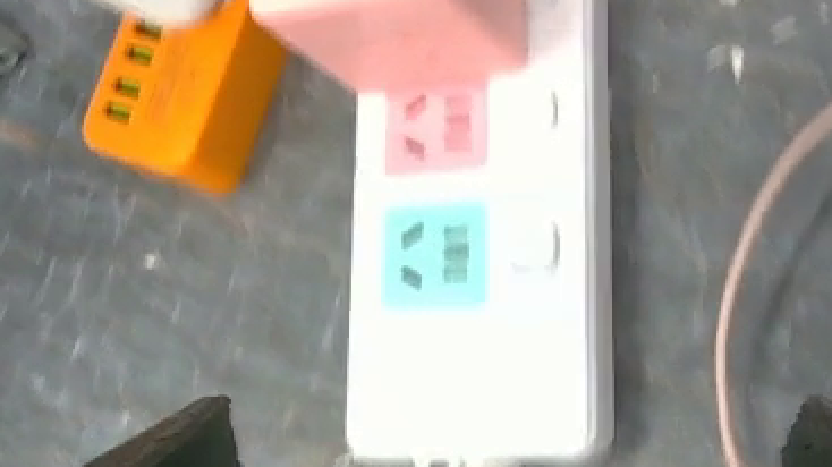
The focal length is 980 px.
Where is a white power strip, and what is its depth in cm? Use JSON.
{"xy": [481, 205], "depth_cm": 29.7}
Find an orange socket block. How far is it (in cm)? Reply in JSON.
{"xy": [182, 98], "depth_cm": 33.5}
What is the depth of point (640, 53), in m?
0.322
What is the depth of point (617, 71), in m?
0.324
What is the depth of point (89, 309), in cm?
37.0
